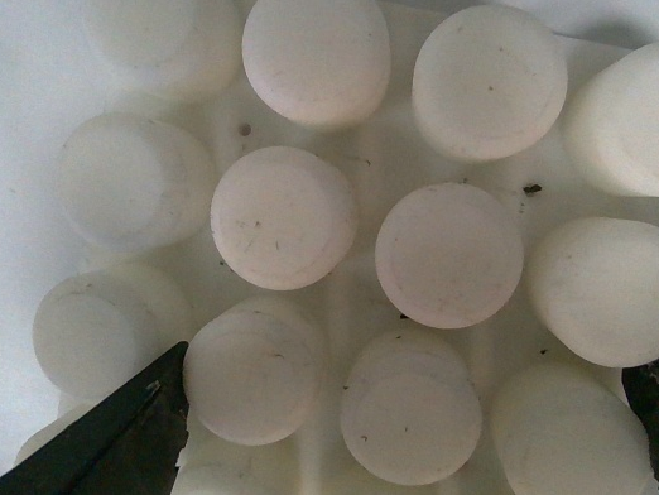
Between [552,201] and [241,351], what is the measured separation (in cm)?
6.6

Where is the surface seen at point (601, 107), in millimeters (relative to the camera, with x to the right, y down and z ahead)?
(45, -23, 81)

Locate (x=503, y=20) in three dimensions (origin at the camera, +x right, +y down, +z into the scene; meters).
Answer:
(0.028, -0.037, 0.079)

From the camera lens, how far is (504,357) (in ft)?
0.337

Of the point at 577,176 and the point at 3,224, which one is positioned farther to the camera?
the point at 3,224

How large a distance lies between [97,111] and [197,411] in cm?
7.3

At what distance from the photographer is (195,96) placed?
99 mm

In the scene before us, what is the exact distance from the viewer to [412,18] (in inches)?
3.86

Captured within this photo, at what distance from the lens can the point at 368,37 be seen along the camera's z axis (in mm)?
83

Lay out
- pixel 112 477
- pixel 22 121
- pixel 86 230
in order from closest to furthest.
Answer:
pixel 112 477
pixel 86 230
pixel 22 121

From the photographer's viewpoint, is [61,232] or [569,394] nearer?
[569,394]

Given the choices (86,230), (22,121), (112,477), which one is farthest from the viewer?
(22,121)

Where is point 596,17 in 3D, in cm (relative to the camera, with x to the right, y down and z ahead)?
(5.5, -4.7, 9.9)

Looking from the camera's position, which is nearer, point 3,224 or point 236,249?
point 236,249

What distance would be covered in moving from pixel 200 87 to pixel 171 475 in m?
0.072

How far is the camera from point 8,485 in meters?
0.065

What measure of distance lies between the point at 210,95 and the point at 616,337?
87mm

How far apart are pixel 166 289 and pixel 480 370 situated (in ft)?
0.221

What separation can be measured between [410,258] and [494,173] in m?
0.030

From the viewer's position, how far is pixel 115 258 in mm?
110

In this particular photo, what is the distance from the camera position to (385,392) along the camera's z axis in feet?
0.290

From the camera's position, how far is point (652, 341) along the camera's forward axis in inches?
3.14

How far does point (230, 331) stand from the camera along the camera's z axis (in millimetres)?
90
